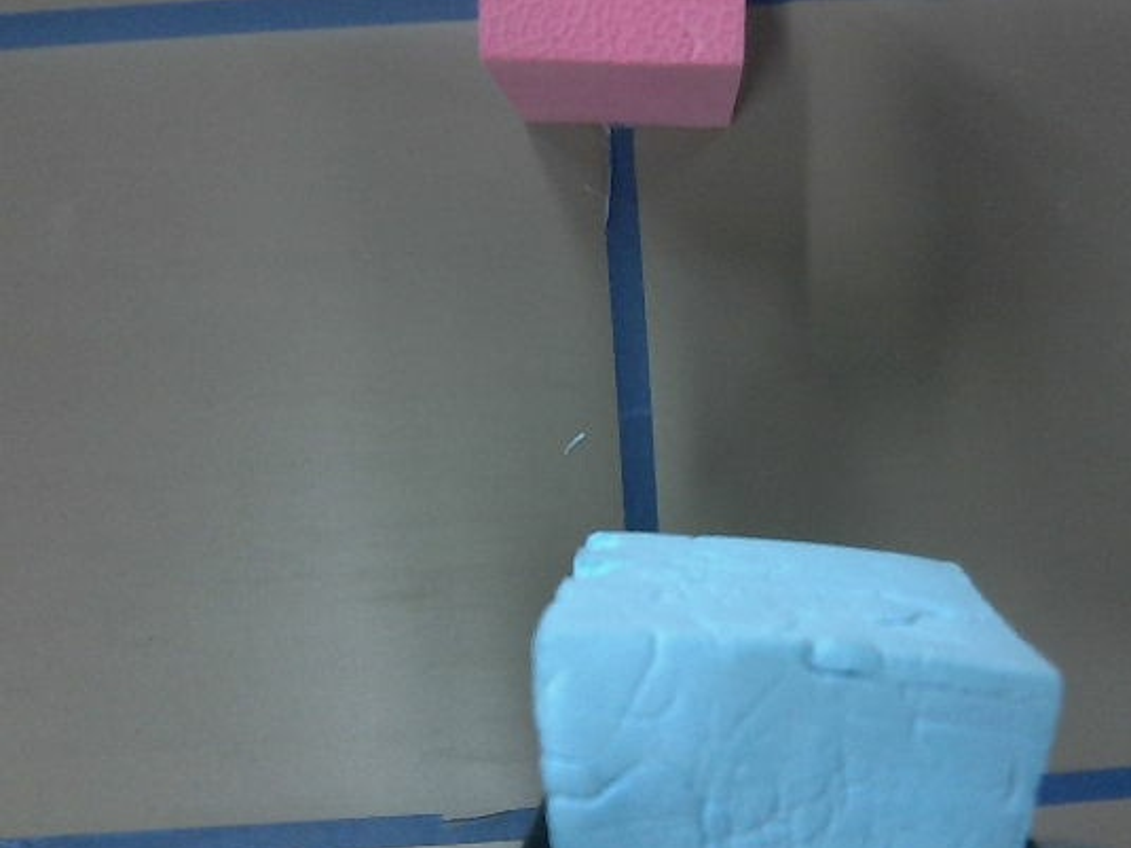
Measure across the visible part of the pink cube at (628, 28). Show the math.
Physical size ≈ 5.9 cm
Endpoints: (480, 28), (743, 28)
Size in pixels = 743 - 480 = 263 px
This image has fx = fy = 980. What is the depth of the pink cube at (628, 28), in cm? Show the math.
Depth = focal length · physical size / size in pixels = 980 · 5.9 / 263 = 22.0 cm
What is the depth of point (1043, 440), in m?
0.288
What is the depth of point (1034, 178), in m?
0.282
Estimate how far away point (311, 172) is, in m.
0.279
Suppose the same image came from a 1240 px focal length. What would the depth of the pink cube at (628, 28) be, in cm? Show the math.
Depth = focal length · physical size / size in pixels = 1240 · 5.9 / 263 = 27.8 cm
